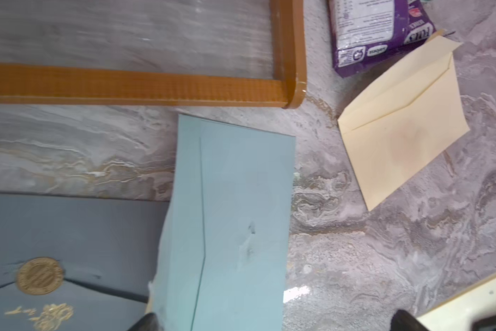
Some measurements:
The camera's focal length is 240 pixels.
If the camera were focused on the gold seal, would switching to the cream envelope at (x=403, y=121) mean focusing nearer?
no
Suppose the picture is spun 180°: on which side of the gold seal does the cream envelope land, right or left?
left
If something is placed just right of the cream envelope in the picture, is it on the side of the cream envelope that faces the gold seal?
no
If y counts upward from the bottom of the image, does min(y of the gold seal, y of the cream envelope) equal the y of the gold seal?
yes
